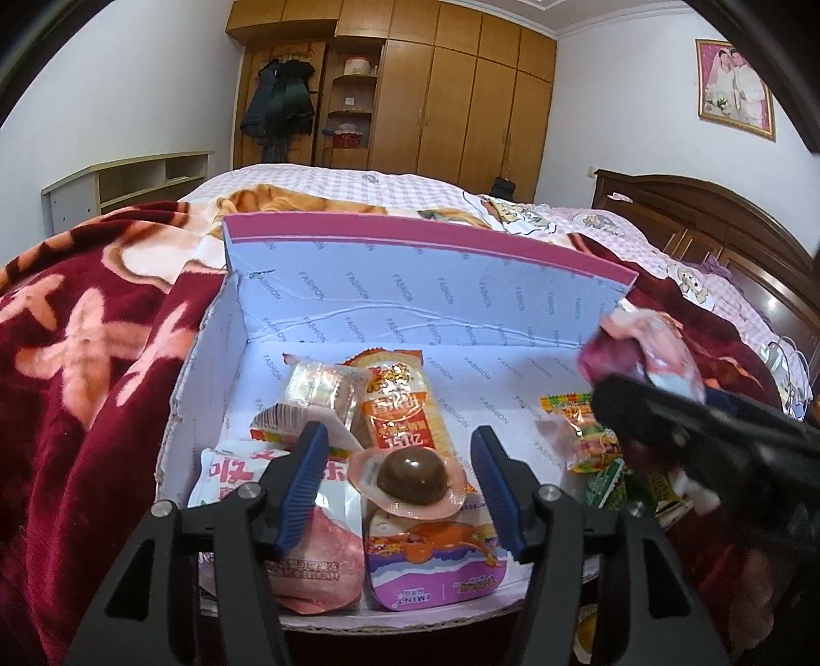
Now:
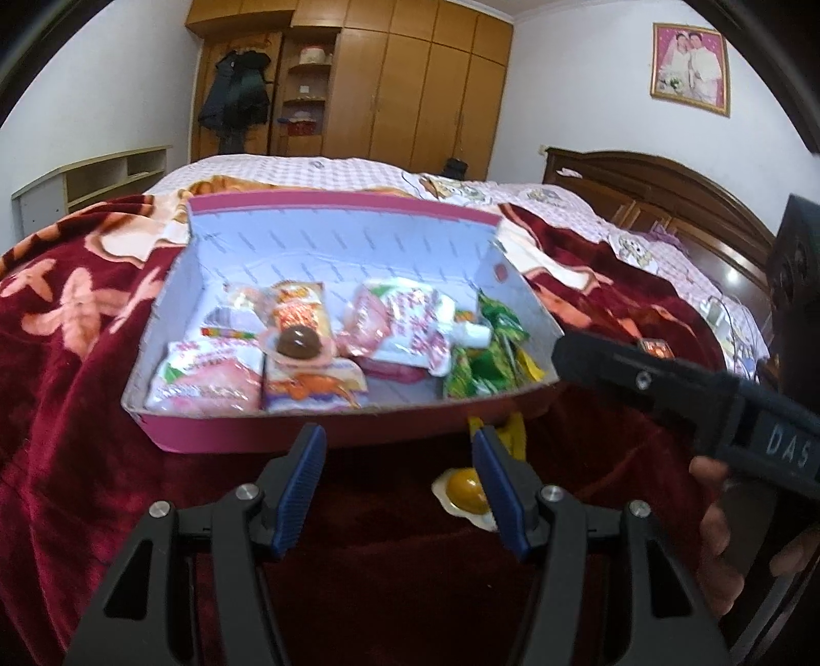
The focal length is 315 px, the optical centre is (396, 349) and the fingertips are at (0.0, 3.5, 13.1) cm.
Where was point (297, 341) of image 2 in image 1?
[416, 480]
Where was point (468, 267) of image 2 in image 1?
[585, 331]
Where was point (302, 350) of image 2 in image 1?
[423, 492]
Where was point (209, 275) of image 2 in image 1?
[257, 326]
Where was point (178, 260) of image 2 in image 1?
[213, 308]
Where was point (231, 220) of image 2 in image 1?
[291, 253]
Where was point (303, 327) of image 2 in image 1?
[416, 449]
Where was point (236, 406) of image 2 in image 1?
[326, 588]
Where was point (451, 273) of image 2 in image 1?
[567, 338]
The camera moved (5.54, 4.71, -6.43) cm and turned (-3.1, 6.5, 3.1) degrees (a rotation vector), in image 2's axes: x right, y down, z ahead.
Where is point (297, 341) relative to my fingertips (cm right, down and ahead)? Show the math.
In image 1: (416, 480)
Lens distortion: small
Corrected for the turn = (416, 480) rotated by (3.1, -6.5, -3.1) degrees = (387, 460)
Parallax in y = 460 - 341 = 119 px
Pixels from centre = 460 - 349 = 111 px
Depth = (focal length · move down - pixels from centre · move ahead) / parallax = (315 · 4.71 - 111 · (-6.43)) / 119 = (1483.65 - (-713.73)) / 119 = 2197.38 / 119 = 18.5 cm
Right of the camera ≈ -6.0 cm
Down from the camera ≈ -0.5 cm
Offset = (right, down, depth) - fingertips = (-6.0, -0.5, 18.5) - (0.0, 3.5, 13.1) = (-6.0, -4.0, 5.4) cm
Would the fingertips close on that exact spot? no
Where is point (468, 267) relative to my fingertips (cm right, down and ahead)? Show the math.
In image 1: (585, 331)
Lens distortion: too large to triangulate
Depth ≈ 30.5 cm
Right of the camera ≈ 7.3 cm
Down from the camera ≈ -8.3 cm
Offset = (right, down, depth) - fingertips = (7.3, -8.3, 30.5) - (0.0, 3.5, 13.1) = (7.3, -11.8, 17.4) cm
Would the fingertips close on that exact spot? no
